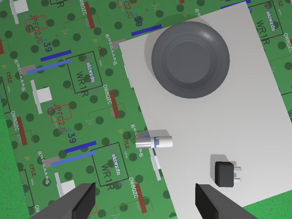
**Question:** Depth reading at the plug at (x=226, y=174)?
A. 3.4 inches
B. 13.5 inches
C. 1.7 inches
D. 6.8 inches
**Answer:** B. 13.5 inches

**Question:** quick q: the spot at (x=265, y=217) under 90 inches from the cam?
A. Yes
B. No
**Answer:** A. Yes

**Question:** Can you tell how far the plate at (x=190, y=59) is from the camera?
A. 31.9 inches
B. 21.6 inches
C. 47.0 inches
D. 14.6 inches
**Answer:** D. 14.6 inches

